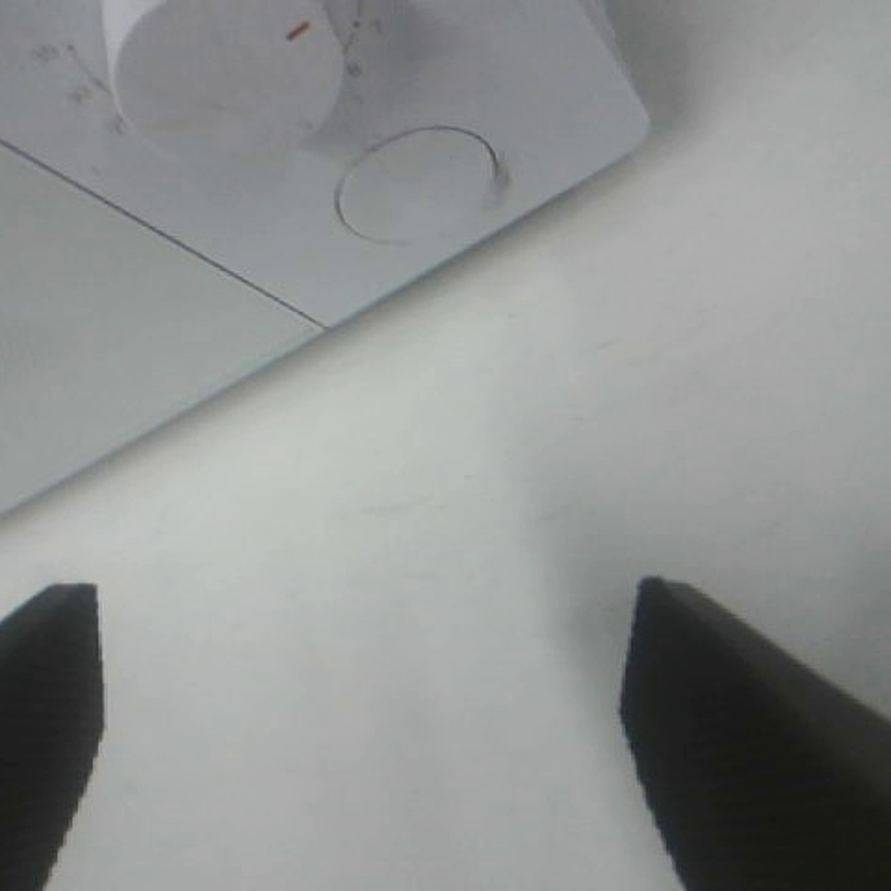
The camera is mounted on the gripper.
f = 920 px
<question>After a 20 cm push forward along its pointing axis, is the end effector still shy of the round button?</question>
<answer>no</answer>
<question>The round button on the left side of the tool?</question>
<answer>no</answer>
<question>How big a vertical shift, in the gripper's own frame, aims the gripper at the round button? Tell me briefly.</question>
<answer>4.7 cm up in the tool frame.</answer>
